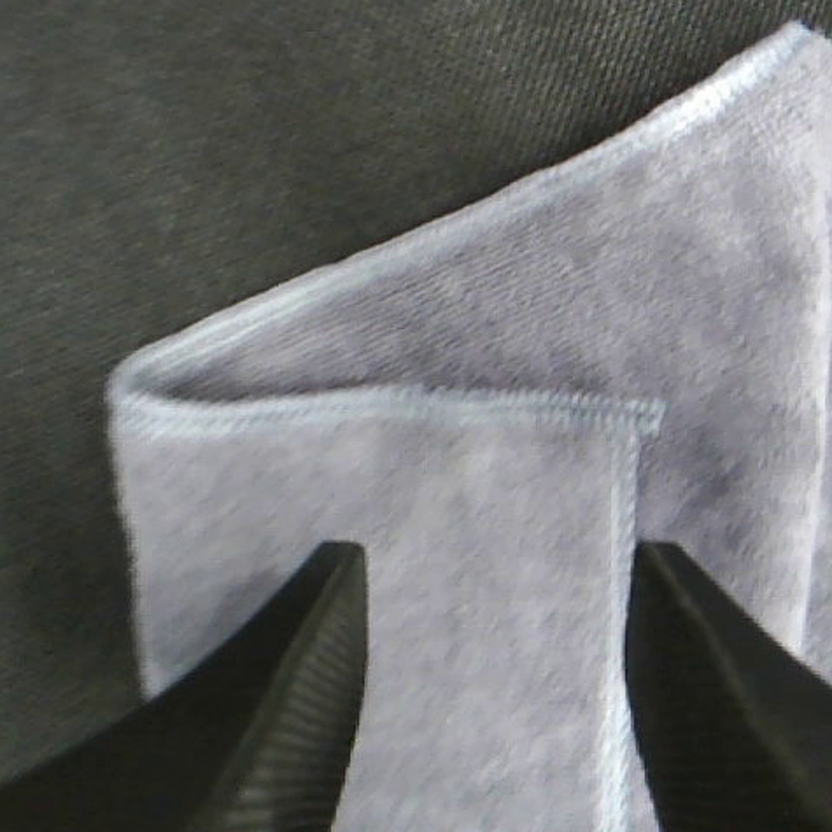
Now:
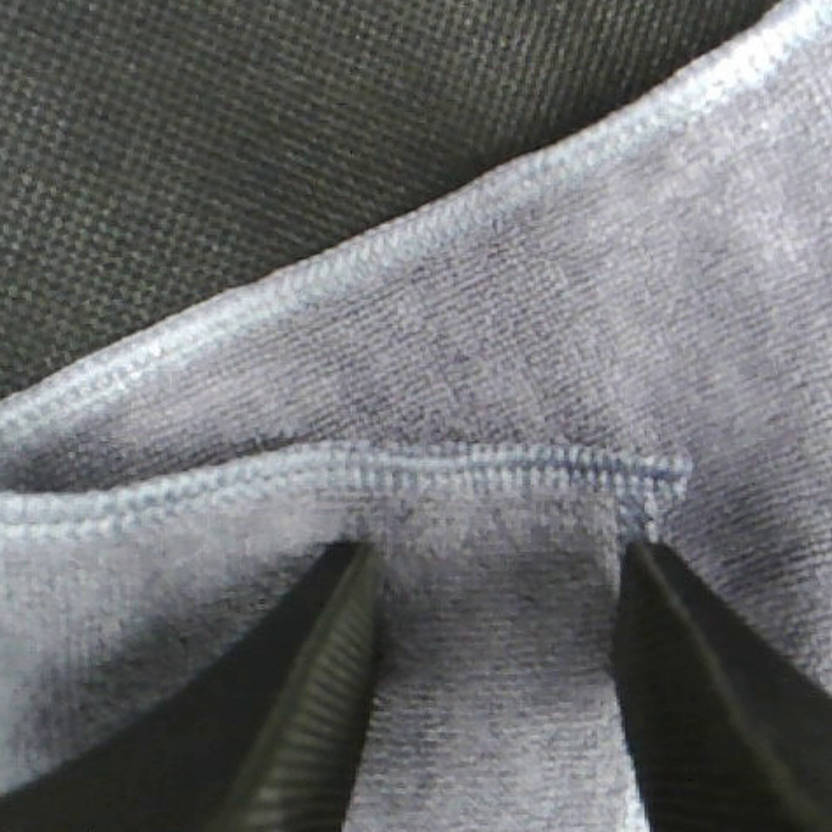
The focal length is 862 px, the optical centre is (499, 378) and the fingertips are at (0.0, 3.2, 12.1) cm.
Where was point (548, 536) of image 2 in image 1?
[555, 461]
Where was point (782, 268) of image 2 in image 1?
[732, 257]
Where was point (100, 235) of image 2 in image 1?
[228, 222]
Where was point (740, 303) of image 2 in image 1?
[702, 284]
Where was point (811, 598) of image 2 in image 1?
[749, 506]
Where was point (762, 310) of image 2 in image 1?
[718, 289]
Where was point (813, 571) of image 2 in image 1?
[750, 486]
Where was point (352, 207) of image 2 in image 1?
[412, 206]
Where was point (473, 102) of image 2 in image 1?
[506, 129]
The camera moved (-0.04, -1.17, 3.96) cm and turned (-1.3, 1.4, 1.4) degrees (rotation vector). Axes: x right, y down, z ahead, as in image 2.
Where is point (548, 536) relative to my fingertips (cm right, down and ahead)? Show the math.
Match in image 1: (555, 461)
Lens distortion: small
Without the rotation = (555, 461) rotated by (1.3, -1.4, -1.4) degrees = (536, 440)
Shift in y = 440 - 536 = -96 px
Pixels from centre = 440 - 378 = 62 px
Depth = (focal length × move down - pixels from centre × move ahead) / shift = (862 × (-1.17) - 62 × 3.96) / (-96) = (-1008.54 - 245.52) / (-96) = -1254.06 / (-96) = 13.1 cm
Right of the camera = (x - centre x) × depth / focal length = (548 - 499) × 13.1 / 862 = 0.7 cm
Down from the camera = (y - centre y) × depth / focal length = (536 - 378) × 13.1 / 862 = 2.4 cm
From the fingertips = (right, down, depth) - fingertips = (0.7, 2.4, 13.1) - (0.0, 3.2, 12.1) = (0.7, -0.8, 1.0) cm
Between the fingers? maybe
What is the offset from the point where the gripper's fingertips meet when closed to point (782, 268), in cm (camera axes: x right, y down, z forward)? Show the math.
Match in image 1: (732, 257)
Lens distortion: small
Without the rotation = (732, 257) rotated by (1.3, -1.4, -1.4) degrees = (707, 232)
Shift in x = 707 - 782 = -75 px
Pixels from centre = 707 - 499 = 208 px
Depth = (focal length × move right - pixels from centre × move ahead) / shift = (862 × (-0.04) - 208 × 3.96) / (-75) = (-34.48 - 823.68) / (-75) = -858.16 / (-75) = 11.4 cm
Right of the camera = (x - centre x) × depth / focal length = (782 - 499) × 11.4 / 862 = 3.7 cm
Down from the camera = (y - centre y) × depth / focal length = (268 - 378) × 11.4 / 862 = -1.5 cm
From the fingertips = (right, down, depth) - fingertips = (3.7, -1.5, 11.4) - (0.0, 3.2, 12.1) = (3.7, -4.7, -0.7) cm
Between the fingers? no
